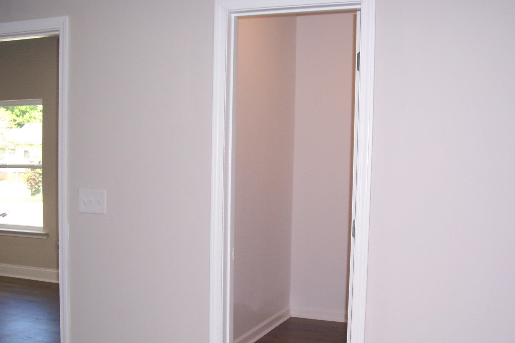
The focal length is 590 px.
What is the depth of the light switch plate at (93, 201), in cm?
304.3
